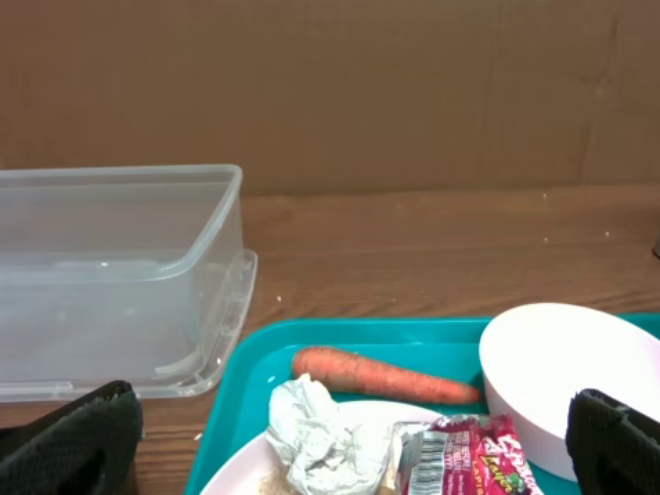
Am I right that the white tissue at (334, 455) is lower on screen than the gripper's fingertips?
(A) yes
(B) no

(A) yes

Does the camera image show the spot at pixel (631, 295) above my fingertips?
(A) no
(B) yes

(B) yes

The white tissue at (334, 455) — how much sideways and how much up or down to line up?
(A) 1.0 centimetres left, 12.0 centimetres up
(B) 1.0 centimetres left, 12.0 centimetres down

(B) 1.0 centimetres left, 12.0 centimetres down

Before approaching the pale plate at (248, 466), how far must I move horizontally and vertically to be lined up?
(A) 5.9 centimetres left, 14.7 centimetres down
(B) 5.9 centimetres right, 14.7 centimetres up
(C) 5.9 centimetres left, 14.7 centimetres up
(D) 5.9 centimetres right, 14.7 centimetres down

(A) 5.9 centimetres left, 14.7 centimetres down

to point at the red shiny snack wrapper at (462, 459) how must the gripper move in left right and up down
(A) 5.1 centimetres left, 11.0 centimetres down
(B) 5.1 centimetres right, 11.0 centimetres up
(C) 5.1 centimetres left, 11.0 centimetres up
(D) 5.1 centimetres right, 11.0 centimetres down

(D) 5.1 centimetres right, 11.0 centimetres down

